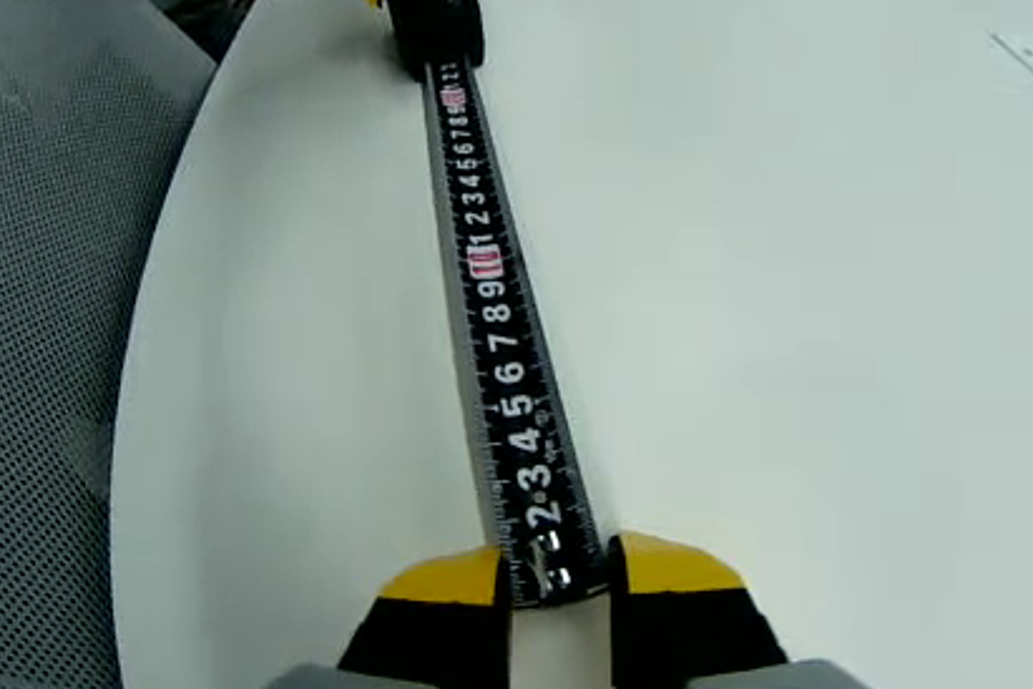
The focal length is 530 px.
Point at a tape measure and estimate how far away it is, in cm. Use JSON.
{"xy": [524, 456], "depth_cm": 12.6}
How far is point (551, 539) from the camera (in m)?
0.111
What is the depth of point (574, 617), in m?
0.115
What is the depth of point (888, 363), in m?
0.147
